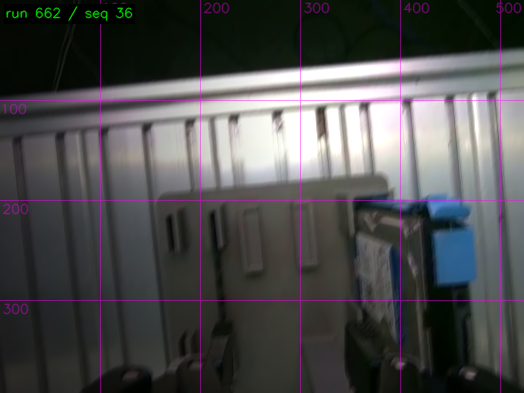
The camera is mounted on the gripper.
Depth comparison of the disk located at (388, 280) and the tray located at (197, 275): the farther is the tray.
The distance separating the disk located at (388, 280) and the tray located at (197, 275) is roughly 170 mm.
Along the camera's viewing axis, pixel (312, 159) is 331 mm out.
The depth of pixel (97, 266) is 334 mm.
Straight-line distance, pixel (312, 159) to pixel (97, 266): 221 mm.
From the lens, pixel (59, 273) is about 333 mm away.
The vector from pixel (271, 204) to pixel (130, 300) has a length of 157 mm.
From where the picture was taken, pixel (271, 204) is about 322 mm away.
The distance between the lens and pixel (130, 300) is 334 mm.
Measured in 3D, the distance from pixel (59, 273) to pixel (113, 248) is 55 mm.
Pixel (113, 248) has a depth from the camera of 334 mm.
